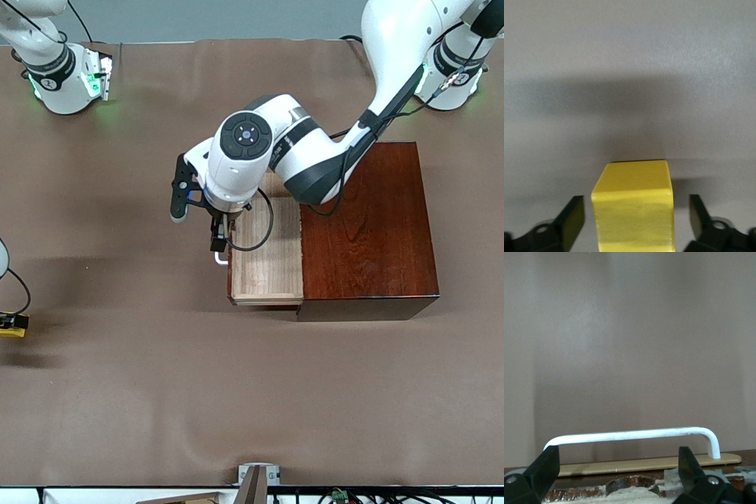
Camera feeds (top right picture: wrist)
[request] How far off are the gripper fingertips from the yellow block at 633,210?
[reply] About 4.2 centimeters
